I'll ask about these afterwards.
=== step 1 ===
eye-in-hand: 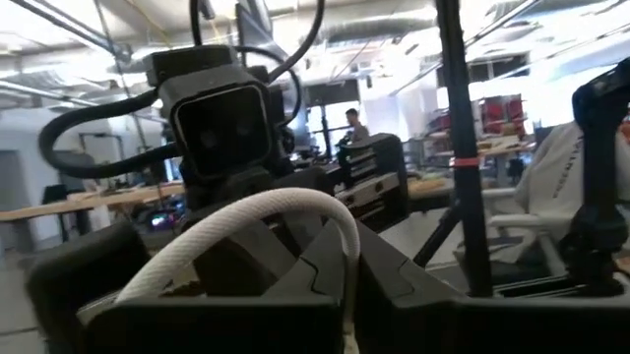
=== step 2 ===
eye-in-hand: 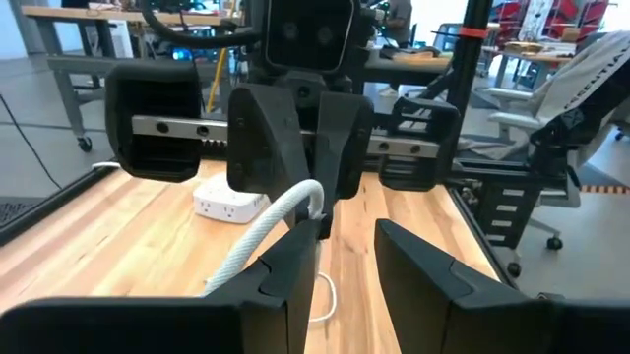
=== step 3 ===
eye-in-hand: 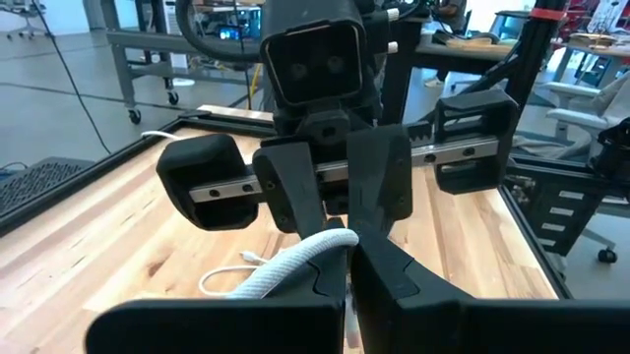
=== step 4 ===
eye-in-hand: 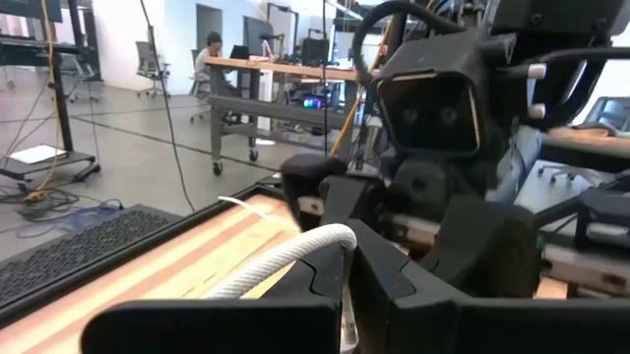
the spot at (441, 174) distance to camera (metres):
0.16
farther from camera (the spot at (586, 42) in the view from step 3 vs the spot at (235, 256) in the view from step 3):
spot at (586, 42) in the view from step 3
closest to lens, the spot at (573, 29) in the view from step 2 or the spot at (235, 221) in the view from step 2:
spot at (235, 221) in the view from step 2
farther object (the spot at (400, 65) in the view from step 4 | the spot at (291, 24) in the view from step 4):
spot at (291, 24) in the view from step 4
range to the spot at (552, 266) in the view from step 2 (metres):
1.47
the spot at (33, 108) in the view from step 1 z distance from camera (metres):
4.57
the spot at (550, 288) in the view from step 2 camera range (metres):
1.36
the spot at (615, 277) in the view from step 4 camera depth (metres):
0.12
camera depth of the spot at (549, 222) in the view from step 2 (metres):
1.79
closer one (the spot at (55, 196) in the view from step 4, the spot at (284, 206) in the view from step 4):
spot at (284, 206) in the view from step 4
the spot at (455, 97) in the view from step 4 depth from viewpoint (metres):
0.14
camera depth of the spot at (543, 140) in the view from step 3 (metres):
1.49
